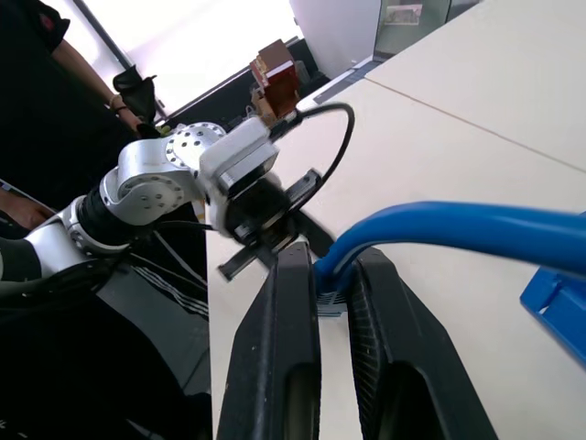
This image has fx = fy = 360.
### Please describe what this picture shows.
A dark two-fingered gripper is at a curved blue object above a pale tabletop, with a white and black robotic arm and dark-clothed figures at the left.

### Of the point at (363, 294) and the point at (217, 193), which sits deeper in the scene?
the point at (217, 193)

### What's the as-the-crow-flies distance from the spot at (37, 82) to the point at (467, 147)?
98.4 cm

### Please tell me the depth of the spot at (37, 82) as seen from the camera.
88.1 cm

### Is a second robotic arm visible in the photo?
Yes, it is.

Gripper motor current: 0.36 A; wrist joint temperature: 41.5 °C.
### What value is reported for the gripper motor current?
0.36 A

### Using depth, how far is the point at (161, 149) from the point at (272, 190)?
10.9 cm

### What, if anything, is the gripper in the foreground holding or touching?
The gripper is holding a curved blue object that resembles a tube or handle.

